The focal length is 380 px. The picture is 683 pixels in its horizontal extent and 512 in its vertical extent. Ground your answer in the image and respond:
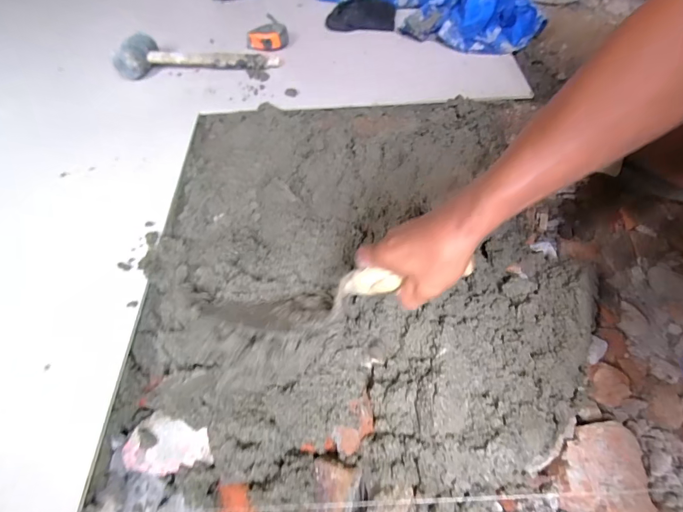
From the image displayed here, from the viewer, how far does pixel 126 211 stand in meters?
0.547

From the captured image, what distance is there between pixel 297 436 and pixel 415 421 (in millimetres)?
126

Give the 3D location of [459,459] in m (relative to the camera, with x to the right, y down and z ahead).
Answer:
(0.116, 0.200, 0.366)

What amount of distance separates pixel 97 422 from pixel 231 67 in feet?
2.140

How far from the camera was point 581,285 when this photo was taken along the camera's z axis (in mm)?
433

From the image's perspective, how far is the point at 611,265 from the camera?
1.696 ft

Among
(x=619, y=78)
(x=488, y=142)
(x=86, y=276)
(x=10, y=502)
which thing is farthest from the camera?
(x=488, y=142)

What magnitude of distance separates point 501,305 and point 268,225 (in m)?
0.317

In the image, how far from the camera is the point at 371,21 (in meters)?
0.813

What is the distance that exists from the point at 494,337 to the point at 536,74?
54.6 centimetres

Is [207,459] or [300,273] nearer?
[207,459]

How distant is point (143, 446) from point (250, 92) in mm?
599

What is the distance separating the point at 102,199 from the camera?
56.8 cm

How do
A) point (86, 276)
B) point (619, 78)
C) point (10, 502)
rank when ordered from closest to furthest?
point (619, 78)
point (10, 502)
point (86, 276)

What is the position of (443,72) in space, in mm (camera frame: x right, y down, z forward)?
(207, -371, 761)

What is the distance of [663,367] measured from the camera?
434mm

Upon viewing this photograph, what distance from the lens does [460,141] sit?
0.571 metres

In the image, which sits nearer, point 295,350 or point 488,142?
point 295,350

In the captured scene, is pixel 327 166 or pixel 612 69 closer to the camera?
pixel 612 69

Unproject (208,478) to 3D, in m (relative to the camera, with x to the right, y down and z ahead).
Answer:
(-0.135, 0.226, 0.383)

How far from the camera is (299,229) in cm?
49.5

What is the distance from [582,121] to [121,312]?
0.500m

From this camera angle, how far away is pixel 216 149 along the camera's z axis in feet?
2.124
